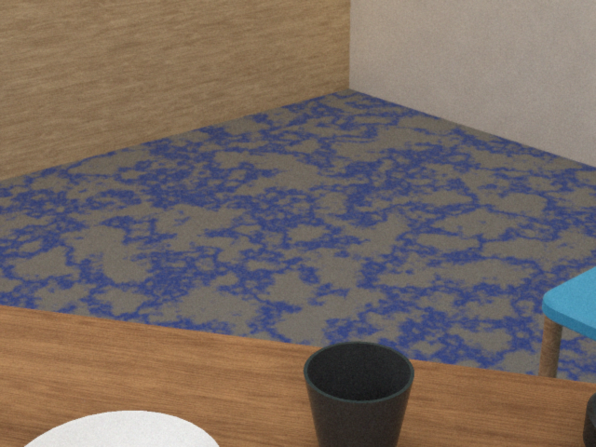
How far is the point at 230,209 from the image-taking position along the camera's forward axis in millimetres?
2913

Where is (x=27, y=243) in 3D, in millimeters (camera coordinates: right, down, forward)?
(-761, 56, 2713)

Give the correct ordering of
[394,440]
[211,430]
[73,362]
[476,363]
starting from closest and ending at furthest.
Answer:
[394,440], [211,430], [73,362], [476,363]

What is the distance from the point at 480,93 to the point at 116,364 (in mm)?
2800

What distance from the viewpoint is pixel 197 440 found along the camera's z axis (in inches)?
29.37

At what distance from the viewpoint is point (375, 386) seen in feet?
2.58

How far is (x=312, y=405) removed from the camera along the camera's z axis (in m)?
0.74

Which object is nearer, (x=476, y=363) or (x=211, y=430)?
(x=211, y=430)

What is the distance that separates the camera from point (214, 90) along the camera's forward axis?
359.1 cm

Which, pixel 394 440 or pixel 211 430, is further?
pixel 211 430

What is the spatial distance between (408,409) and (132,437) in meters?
0.24

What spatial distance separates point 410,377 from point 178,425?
186 millimetres

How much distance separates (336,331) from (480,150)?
4.341 feet

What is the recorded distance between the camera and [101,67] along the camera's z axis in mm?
3252

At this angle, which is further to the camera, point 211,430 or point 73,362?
point 73,362

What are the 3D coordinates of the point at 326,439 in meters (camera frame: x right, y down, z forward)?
(0.022, 0.166, 0.743)

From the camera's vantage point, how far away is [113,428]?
767 millimetres

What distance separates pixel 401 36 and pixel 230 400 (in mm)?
3047

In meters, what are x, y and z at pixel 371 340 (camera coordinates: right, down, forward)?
(0.169, 0.270, 2.230)

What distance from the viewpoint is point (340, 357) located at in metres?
0.78

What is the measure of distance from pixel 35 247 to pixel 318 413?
209.5 cm

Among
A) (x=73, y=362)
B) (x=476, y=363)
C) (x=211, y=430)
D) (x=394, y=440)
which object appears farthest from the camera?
(x=476, y=363)

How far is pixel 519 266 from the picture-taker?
2559mm
